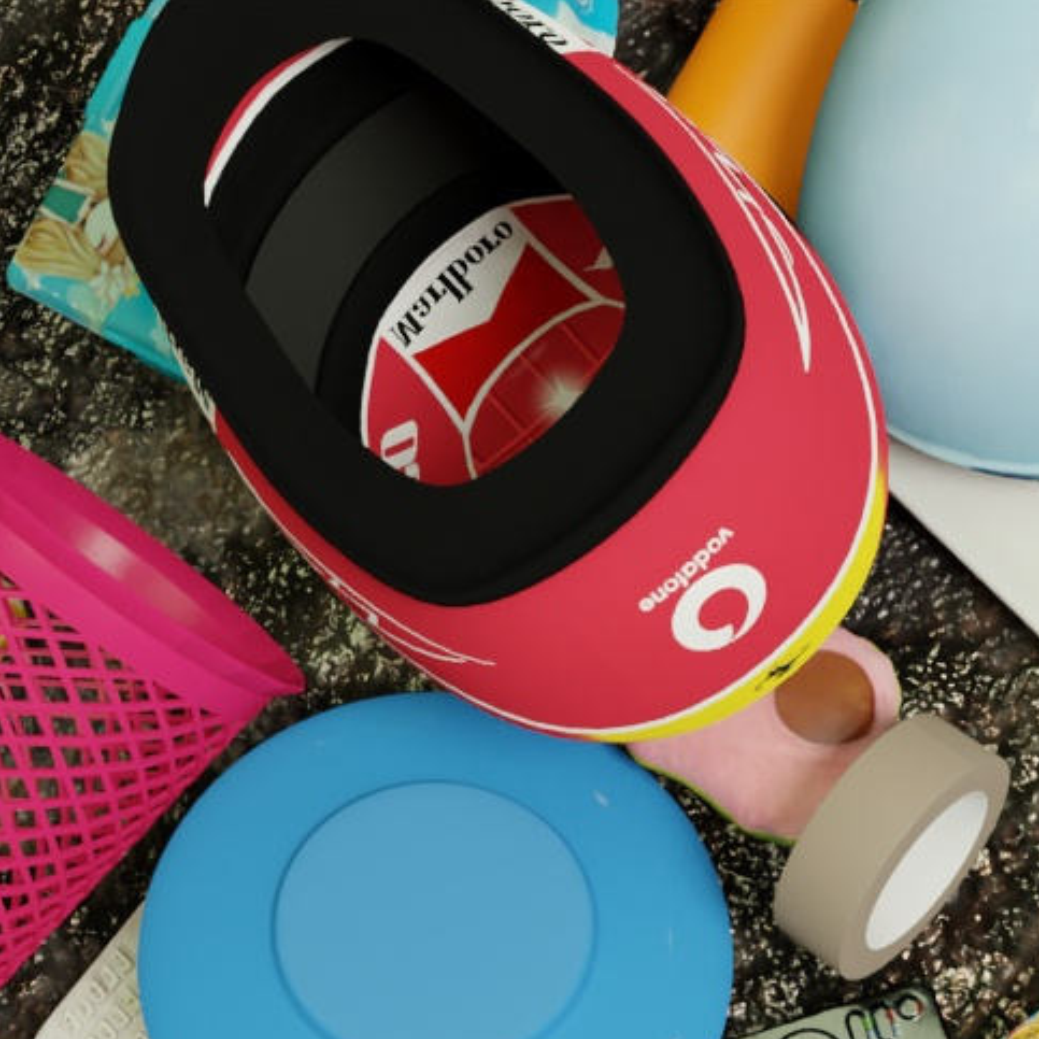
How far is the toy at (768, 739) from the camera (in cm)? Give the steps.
Edges: (666, 777), (886, 657)
Actual size ≈ 9.5 cm
Size in pixels = √((886 − 666)² + (777 − 657)²) = 251 px
Focal length ≈ 1970 px
Distance from the camera = focal length × actual size ÷ size in pixels = 1970 × 9.5 ÷ 251 = 74.6 cm
